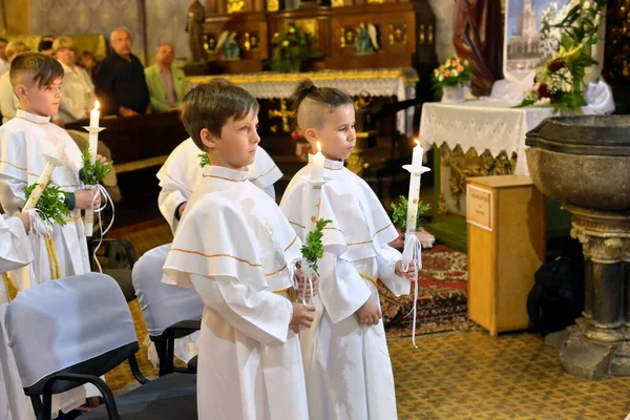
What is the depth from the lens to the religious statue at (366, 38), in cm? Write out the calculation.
Opposite edges: (366, 23), (366, 54)
True size across the line of sight ≈ 36.3 cm
Apparent size = 54 - 23 = 31 px
Focal length ≈ 890 px
Depth = focal length × true size / apparent size = 890 × 36.3 / 31 = 1042.2 cm
